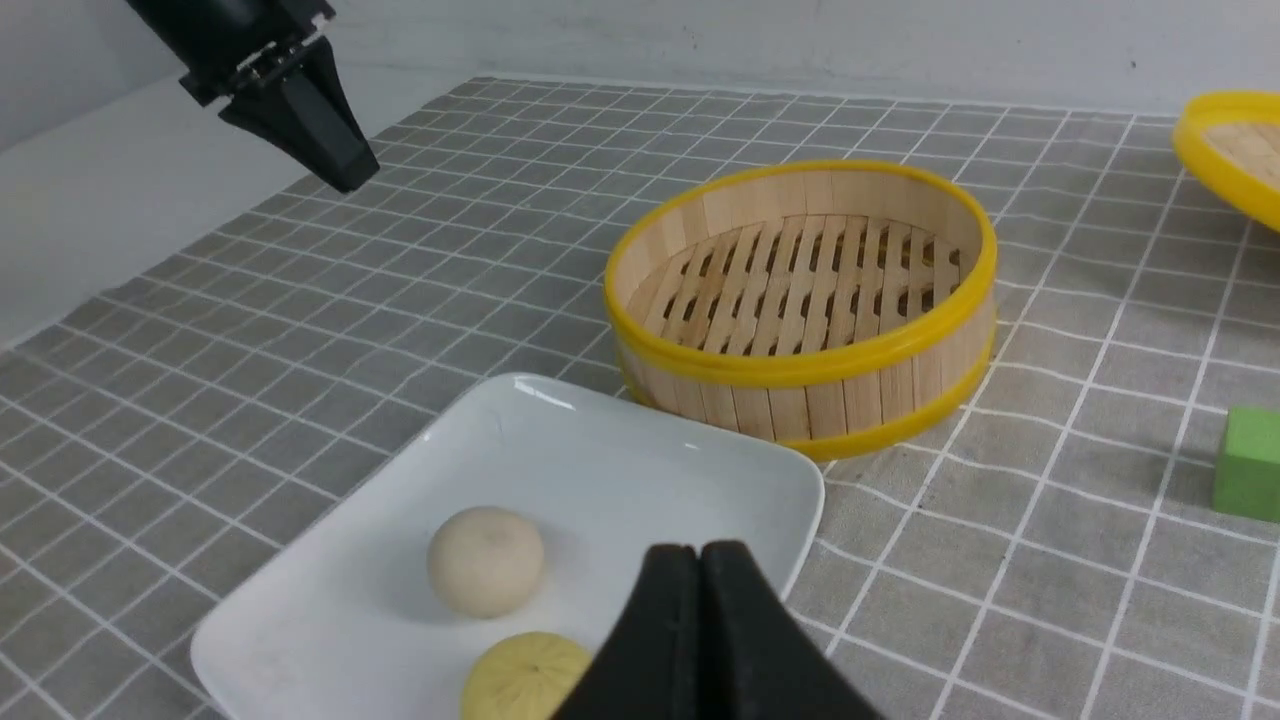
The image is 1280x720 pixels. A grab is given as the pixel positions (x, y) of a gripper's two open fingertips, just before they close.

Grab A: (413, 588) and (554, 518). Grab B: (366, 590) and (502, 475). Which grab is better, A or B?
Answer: A

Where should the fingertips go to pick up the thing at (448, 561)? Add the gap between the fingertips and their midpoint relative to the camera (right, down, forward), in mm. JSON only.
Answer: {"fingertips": [[420, 617], [565, 537]], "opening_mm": 75, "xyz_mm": [-78, 94, 429]}

